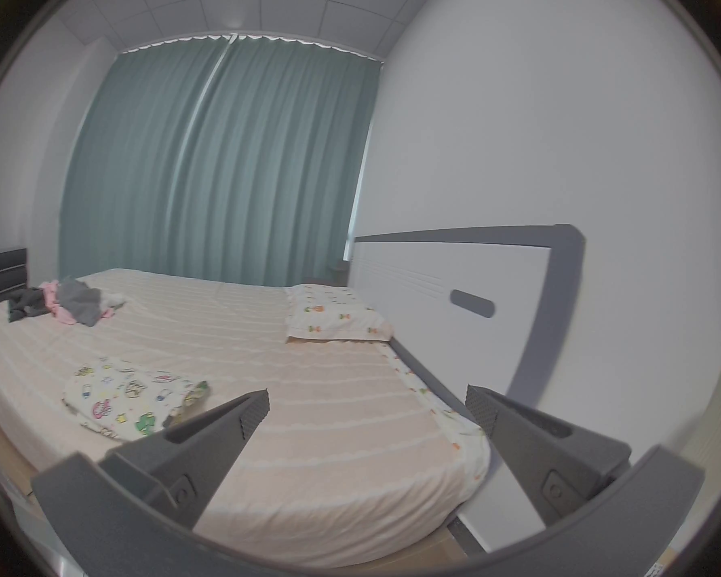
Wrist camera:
foreground pick, the surface at [210, 301] vs the surface at [442, 114] ... the surface at [442, 114]
the surface at [319, 132]–the surface at [210, 301] distance ... 1674 millimeters
the surface at [319, 132] depth estimate ... 1606 millimeters
the surface at [460, 107] depth ... 561 millimeters
distance camera to the surface at [466, 360] ... 457 millimeters
the surface at [376, 257] z distance from camera ... 1137 millimeters
